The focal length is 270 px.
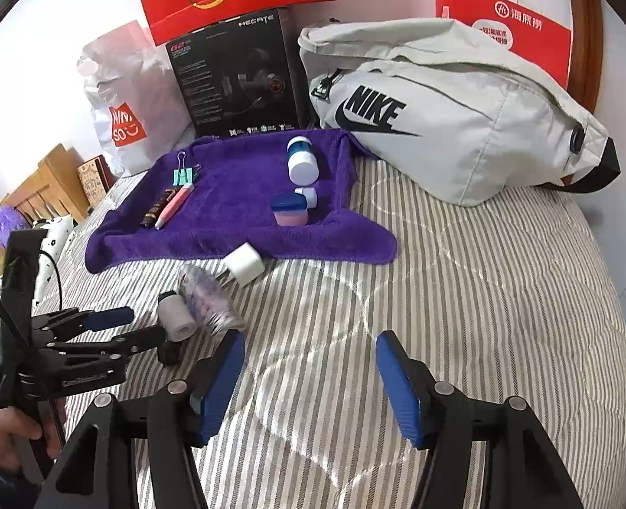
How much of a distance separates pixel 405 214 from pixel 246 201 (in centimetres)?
19.0

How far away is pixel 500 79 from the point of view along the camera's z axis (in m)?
0.158

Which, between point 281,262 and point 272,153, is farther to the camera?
point 272,153

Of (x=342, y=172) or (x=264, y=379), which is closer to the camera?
(x=264, y=379)

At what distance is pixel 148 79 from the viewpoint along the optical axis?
325 mm

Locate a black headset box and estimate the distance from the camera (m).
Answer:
[236,75], 0.357 m

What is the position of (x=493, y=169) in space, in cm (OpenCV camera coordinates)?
(18.5, -9.0, 21.8)

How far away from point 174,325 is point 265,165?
262 mm

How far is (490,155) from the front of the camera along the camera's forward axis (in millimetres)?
205

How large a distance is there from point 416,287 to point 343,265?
0.230 ft

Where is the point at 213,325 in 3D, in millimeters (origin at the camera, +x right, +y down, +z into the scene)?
(-80, 56, 197)

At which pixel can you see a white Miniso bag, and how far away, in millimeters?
(131, 106), 323 millimeters

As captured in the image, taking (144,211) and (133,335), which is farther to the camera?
(144,211)

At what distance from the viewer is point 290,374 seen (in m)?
0.189

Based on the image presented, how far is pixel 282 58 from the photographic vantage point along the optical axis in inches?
12.96

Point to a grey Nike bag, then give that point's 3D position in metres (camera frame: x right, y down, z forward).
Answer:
[448, 106], at (0.134, -0.148, 0.211)

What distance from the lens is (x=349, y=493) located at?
124 mm

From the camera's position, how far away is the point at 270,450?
15.1 centimetres

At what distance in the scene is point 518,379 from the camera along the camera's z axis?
151 mm

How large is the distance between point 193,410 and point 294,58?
453 mm
